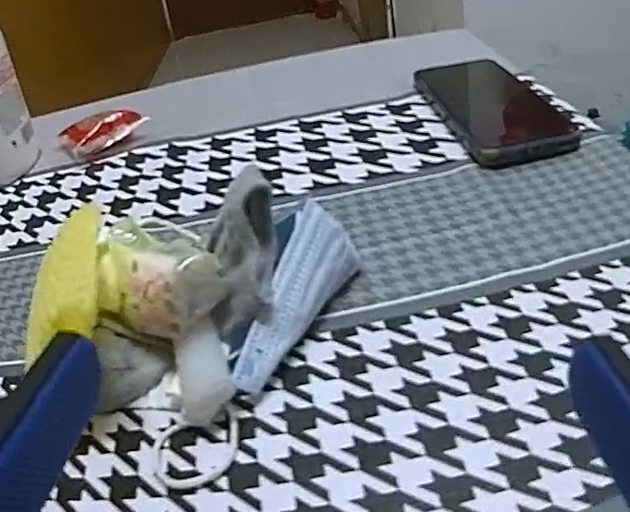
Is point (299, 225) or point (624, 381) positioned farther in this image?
point (299, 225)

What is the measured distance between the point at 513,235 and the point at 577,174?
7.7 centimetres

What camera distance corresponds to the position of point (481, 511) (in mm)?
174

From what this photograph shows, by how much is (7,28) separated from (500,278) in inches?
66.10

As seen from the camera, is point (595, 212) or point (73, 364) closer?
point (73, 364)

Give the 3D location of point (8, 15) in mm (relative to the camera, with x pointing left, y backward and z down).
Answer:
(946, -1424, -696)

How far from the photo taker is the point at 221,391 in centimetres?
21.3

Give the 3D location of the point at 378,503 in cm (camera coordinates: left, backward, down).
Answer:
(-2.1, -18.5, 8.8)

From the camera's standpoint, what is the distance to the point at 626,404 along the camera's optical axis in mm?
86

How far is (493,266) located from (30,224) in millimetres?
323

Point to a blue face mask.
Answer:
[299, 286]

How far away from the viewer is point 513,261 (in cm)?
27.2

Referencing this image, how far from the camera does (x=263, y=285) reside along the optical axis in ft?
0.781

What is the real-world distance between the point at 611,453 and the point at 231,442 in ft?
0.507

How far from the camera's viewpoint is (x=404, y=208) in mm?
327

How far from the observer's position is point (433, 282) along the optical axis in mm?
272

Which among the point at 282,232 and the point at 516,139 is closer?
the point at 282,232

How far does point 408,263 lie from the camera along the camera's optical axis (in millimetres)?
286
